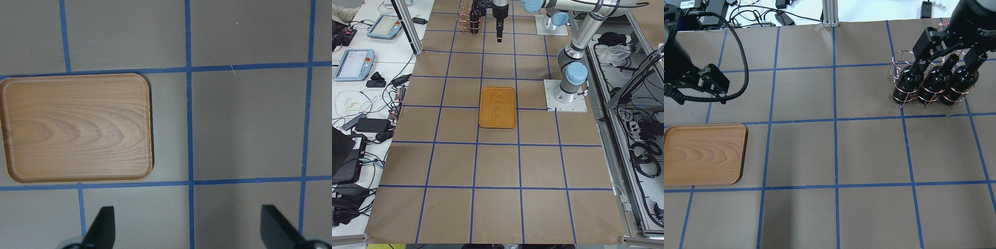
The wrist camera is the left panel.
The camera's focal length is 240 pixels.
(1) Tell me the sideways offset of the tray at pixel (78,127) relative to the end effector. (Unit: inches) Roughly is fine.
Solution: The left/right gap between the gripper fingers and the tray at pixel (78,127) measures 8 in to the left.
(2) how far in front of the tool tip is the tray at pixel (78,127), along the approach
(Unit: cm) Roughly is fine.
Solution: The remaining forward travel before the fingers are even with the tray at pixel (78,127) is 34 cm.
